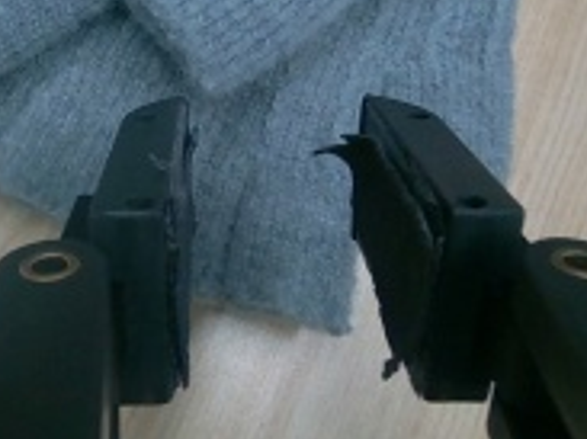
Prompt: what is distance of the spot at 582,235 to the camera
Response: 6.6in.

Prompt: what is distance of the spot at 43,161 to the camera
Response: 4.1in.

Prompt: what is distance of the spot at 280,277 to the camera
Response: 4.7in.

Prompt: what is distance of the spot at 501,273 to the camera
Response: 3.1in.

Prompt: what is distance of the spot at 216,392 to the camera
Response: 5.1in.

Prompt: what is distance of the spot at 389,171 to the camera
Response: 3.6in.

